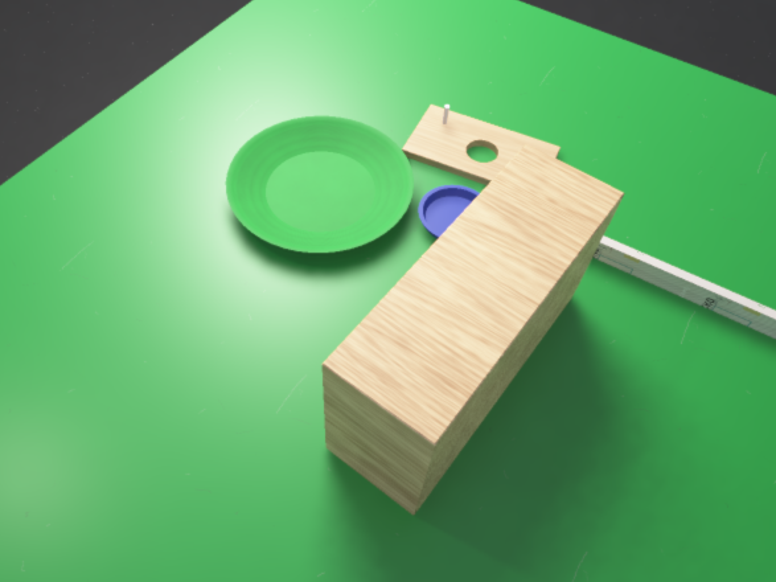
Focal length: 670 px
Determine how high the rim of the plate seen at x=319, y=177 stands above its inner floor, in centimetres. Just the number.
1.5
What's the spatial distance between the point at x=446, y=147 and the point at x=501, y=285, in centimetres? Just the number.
27.5
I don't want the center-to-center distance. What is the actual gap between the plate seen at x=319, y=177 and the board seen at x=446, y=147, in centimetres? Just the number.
1.1
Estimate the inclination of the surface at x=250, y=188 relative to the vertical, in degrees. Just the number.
67
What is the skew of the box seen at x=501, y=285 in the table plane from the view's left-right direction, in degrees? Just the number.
53
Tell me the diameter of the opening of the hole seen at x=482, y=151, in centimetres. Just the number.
3.2
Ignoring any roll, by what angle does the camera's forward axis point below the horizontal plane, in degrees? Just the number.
55
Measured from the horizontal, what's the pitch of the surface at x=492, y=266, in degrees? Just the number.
0
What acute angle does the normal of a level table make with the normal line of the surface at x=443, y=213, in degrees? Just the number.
0
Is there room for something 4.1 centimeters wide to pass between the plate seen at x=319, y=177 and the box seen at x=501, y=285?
Yep.
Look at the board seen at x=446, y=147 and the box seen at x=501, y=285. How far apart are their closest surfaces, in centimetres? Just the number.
7.2
